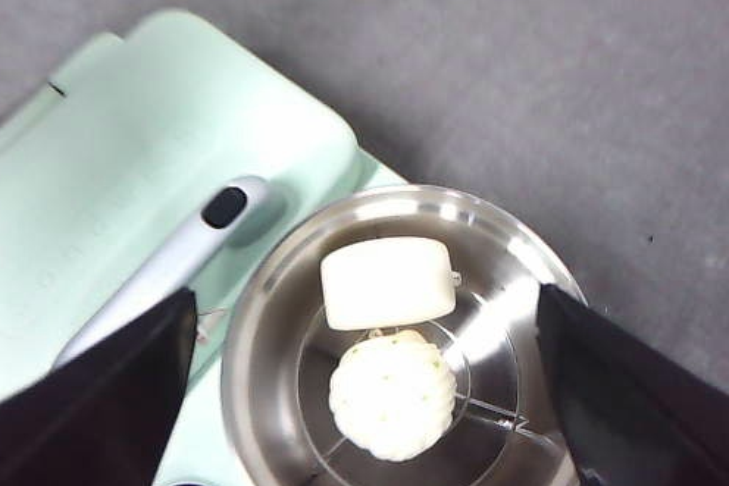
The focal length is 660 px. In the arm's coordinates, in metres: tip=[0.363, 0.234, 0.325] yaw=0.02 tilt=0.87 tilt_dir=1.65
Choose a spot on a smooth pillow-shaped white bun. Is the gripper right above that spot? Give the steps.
Smooth pillow-shaped white bun: pixel (390, 281)
Going straight down, the gripper lands at: (393, 421)
Gap right in the image ≈ -0.001 m
Gap up in the image ≈ 0.056 m
Image right, in the arm's axes = (cos(yaw), sin(yaw)) = (cos(0.02), sin(0.02)) = (1.000, 0.020)
Image up, in the arm's axes = (-sin(yaw), cos(yaw)) = (-0.020, 1.000)
Move = gap right · image right + gap up · image up = -0.001 · (1.000, 0.020) + 0.056 · (-0.020, 1.000) = (-0.002, 0.056) m
Target = tip + move = (0.363, 0.234) + (-0.002, 0.056) = (0.361, 0.290) m
Length of the move = √((-0.002)² + 0.056²) = 0.056 m
Lined up (within 0.02 m)? 0.056 ≥ 0.02, so no
